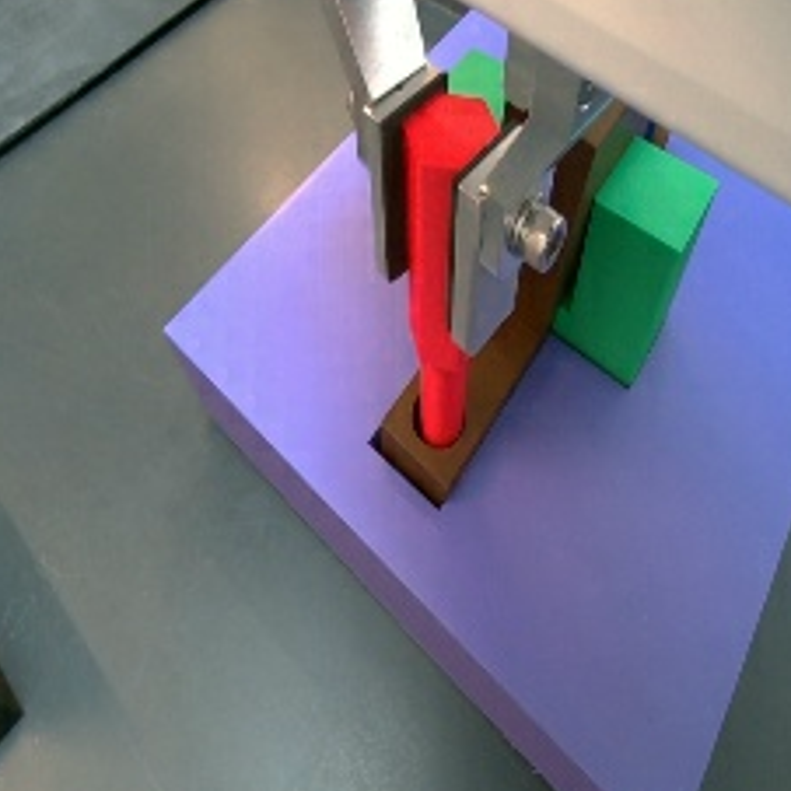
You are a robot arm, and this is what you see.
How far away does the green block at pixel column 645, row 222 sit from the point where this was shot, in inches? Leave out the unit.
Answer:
6.8
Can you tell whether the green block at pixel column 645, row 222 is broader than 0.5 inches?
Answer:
yep
